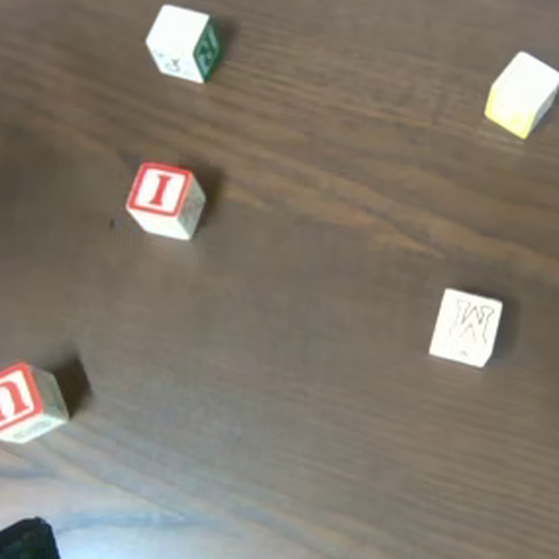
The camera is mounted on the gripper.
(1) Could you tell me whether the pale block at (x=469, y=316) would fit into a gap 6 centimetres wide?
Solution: yes
